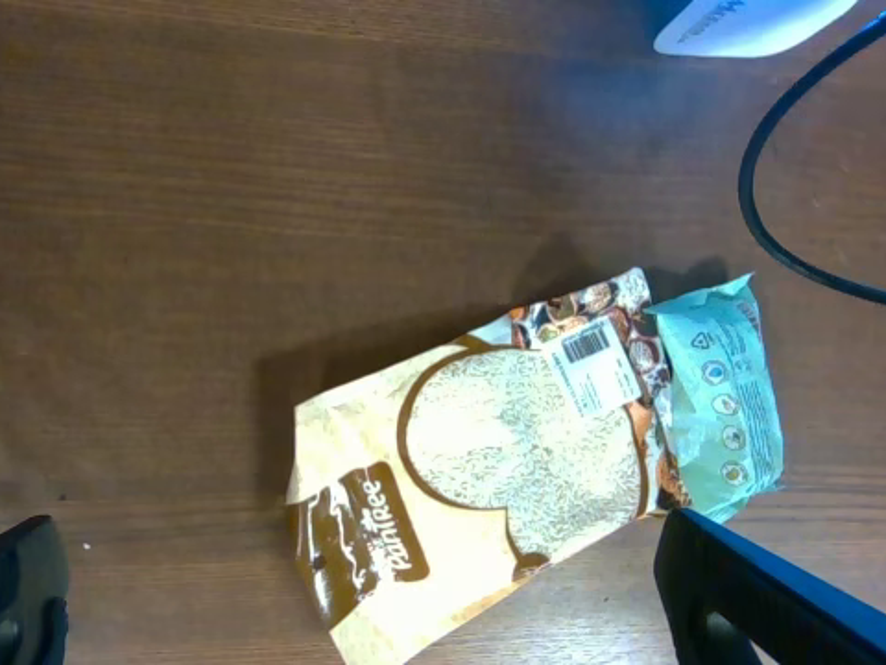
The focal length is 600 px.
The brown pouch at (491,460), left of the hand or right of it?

right

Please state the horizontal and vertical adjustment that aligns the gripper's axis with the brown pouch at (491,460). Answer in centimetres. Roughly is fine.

right 7, down 13

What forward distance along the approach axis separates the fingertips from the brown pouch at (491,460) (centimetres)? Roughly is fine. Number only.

19

